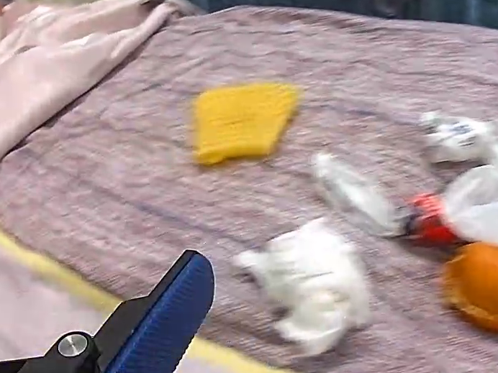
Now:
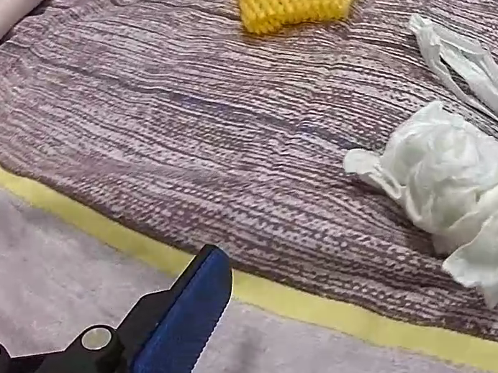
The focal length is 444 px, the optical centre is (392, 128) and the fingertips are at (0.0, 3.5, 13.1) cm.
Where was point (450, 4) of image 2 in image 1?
[353, 140]
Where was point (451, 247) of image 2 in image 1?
[293, 316]
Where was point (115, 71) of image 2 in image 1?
[103, 184]
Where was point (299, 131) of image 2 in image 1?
[220, 237]
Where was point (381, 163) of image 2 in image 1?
[259, 261]
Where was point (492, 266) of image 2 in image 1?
[312, 329]
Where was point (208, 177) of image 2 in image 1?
[153, 263]
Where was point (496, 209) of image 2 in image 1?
[316, 291]
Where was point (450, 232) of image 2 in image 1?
[293, 307]
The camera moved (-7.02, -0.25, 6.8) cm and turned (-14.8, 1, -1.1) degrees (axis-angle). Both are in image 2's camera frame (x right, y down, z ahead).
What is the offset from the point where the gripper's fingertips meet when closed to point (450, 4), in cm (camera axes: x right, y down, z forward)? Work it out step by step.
Match in image 1: (353, 140)
Lens distortion: small
With the camera's turn undone = (353, 140) rotated by (14.8, -1, 1.1) degrees = (345, 22)
Disparity in x = 345 - 450 = -105 px
Pixels from centre = 345 - 392 = -47 px
Depth = (focal length * move right - pixels from centre * move ahead) / disparity = (444 * (-7.02) - (-47) * 6.8) / (-105) = (-3116.88 - (-319.6)) / (-105) = -2797.28 / (-105) = 26.6 cm
Right of the camera: about 3.6 cm
Down from the camera: about -7.7 cm
From the fingertips = (right, down, depth) - fingertips = (3.6, -7.7, 26.6) - (0.0, 3.5, 13.1) = (3.6, -11.2, 13.5) cm
Would closing now pinch that exact spot? no
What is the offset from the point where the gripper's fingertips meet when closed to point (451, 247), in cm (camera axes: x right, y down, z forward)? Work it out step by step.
Match in image 1: (293, 316)
Lens distortion: too large to triangulate
Estimated depth: about 13.7 cm
Right of the camera: about 1.9 cm
Down from the camera: about 3.8 cm
From the fingertips = (right, down, depth) - fingertips = (1.9, 3.8, 13.7) - (0.0, 3.5, 13.1) = (1.9, 0.3, 0.6) cm
Would closing now pinch that exact spot? maybe
